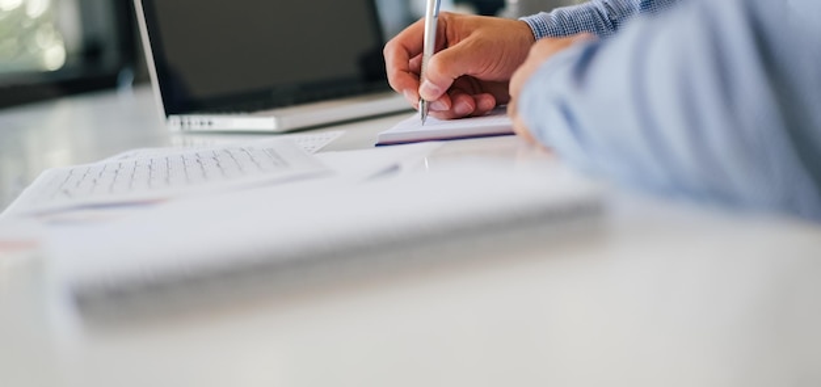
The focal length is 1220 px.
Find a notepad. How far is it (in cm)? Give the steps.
Position in the image: (308, 235)
Edges: (53, 274), (600, 192)
Apparent size = √((600 − 53)² + (274 − 192)²) = 553 px
True size ≈ 27.0 cm
Distance from the camera = focal length × true size / apparent size = 1220 × 27.0 / 553 = 59.6 cm
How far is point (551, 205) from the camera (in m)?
0.606
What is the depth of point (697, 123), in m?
0.632
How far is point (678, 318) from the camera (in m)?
0.560
